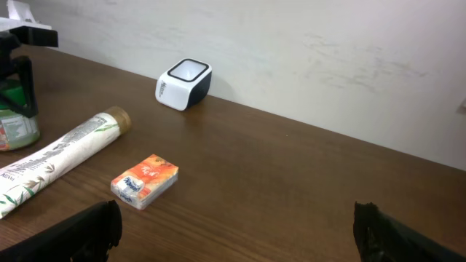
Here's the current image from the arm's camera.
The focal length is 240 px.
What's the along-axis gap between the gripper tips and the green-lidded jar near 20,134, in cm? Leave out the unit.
22.1
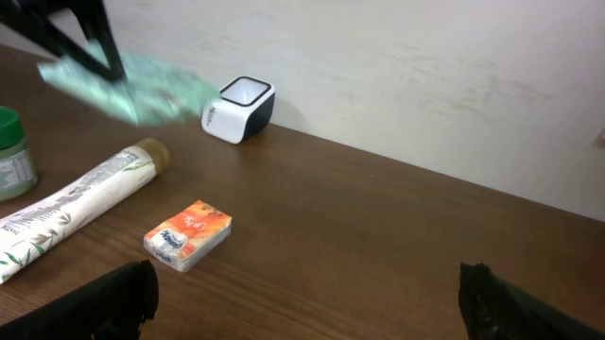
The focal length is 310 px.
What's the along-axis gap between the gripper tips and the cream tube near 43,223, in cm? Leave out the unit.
15.4
